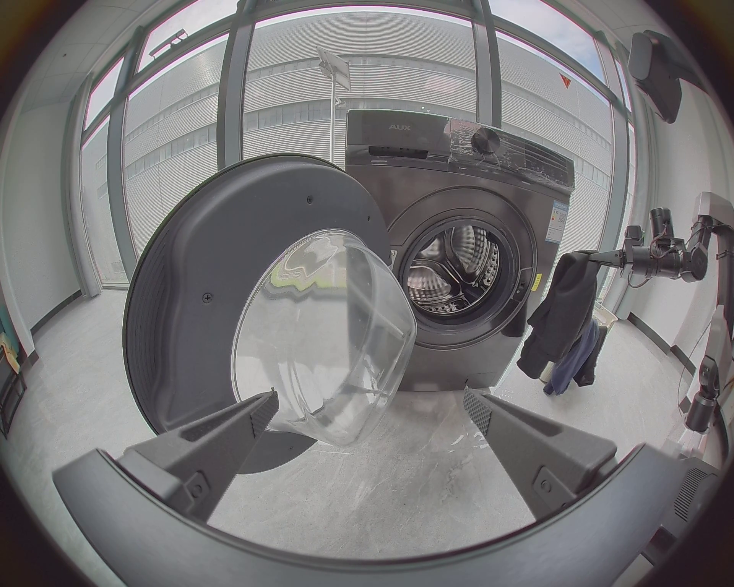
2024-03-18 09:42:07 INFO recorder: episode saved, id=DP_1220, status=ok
What depth would a depth sensor at the camera report for the surface at (458, 292)?

Approx. 81.5 centimeters

So how much further back is the washing machine near (459, 245) than the surface at (338, 185), then?

Approx. 51.5 centimeters

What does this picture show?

It shows a wide-angle view past two gripper fingers of an open front-loading washing machine, with another robot arm holding dark clothes beside it.

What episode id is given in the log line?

DP_1220

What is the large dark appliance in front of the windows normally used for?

Washing clothes

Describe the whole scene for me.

A dark front-loading washing machine stands in front of tall windows with its round door wide open, and the metal drum inside looks empty. On the right, a robot arm holds some dark clothes above a pale grey floor. Two gripper fingers reach in from the bottom of the view, and a large grey building can be seen outside.

